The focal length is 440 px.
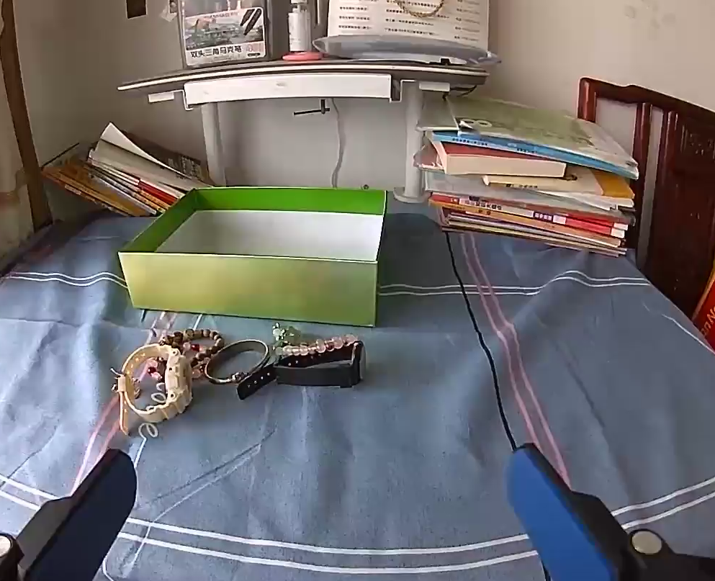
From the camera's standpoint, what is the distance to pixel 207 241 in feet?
1.885

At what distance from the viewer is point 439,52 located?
48.0 cm

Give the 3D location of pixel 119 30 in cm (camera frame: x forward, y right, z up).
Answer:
(64.8, -43.5, 50.8)

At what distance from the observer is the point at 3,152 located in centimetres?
48.6

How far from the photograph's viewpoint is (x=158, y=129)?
761 millimetres

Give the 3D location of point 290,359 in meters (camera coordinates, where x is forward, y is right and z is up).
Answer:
(0.371, -0.057, -0.059)

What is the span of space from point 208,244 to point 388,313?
0.891ft

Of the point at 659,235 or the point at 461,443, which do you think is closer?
the point at 461,443

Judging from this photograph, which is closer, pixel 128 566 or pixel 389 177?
pixel 128 566

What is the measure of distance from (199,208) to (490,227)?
1.371 ft

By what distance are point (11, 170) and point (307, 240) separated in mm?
481

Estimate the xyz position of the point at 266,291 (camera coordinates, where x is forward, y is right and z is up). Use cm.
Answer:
(42.9, -8.9, 0.0)

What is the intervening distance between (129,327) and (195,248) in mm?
163

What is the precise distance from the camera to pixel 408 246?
0.590m

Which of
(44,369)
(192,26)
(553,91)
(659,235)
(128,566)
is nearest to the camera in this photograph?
(128,566)

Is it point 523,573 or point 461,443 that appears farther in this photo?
point 461,443

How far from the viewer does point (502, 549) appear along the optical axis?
23.8 centimetres

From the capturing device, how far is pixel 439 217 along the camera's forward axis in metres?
0.647

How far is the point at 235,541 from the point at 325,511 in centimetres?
6.3

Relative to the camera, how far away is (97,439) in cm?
29.8

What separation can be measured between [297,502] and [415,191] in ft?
1.961

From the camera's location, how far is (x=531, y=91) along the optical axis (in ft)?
2.359

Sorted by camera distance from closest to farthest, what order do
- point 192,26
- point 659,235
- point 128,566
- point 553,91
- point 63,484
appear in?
1. point 128,566
2. point 63,484
3. point 192,26
4. point 553,91
5. point 659,235
